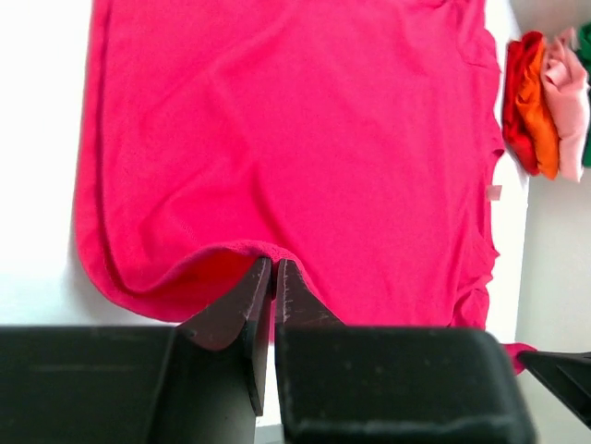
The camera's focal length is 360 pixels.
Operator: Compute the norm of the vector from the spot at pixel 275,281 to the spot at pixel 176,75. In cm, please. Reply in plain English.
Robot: The estimated distance from the spot at pixel 176,75 to the spot at pixel 275,281 is 13.2 centimeters.
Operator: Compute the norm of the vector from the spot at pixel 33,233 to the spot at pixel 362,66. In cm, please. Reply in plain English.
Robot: The estimated distance from the spot at pixel 362,66 to the spot at pixel 33,233 is 28.3 centimeters.
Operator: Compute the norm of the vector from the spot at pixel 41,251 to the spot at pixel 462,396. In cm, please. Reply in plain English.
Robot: The estimated distance from the spot at pixel 462,396 to the spot at pixel 41,251 is 17.9 centimeters.
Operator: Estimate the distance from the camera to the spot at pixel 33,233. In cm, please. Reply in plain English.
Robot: The spot at pixel 33,233 is at a depth of 15.7 centimeters.
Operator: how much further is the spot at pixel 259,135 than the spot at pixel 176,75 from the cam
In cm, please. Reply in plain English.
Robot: Compared with the spot at pixel 176,75, the spot at pixel 259,135 is farther from the lens by 4.0 centimeters.
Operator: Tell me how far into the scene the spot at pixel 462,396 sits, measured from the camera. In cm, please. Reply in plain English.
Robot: As far as I can tell, the spot at pixel 462,396 is 3.0 centimeters from the camera.
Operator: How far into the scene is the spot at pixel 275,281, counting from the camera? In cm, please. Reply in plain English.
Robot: The range from the camera to the spot at pixel 275,281 is 13.9 centimeters.
